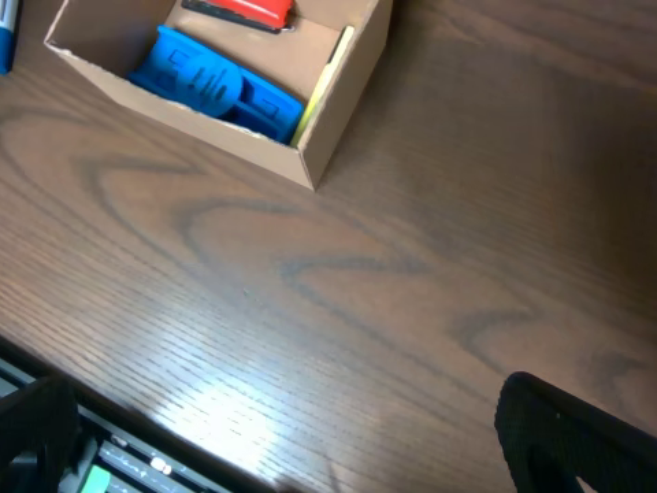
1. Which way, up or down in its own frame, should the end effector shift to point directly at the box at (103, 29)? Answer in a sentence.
To aim directly at the box at (103, 29), the end effector must shift, in its own frame, up.
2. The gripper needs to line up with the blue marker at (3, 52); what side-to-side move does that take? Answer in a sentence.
In the left-right direction, the blue marker at (3, 52) is displaced from the claw by 0.254 m left.
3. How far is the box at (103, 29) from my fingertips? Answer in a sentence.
The separation between the fingertips and the box measures 0.336 m.
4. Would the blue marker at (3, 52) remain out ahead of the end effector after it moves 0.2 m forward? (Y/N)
Y
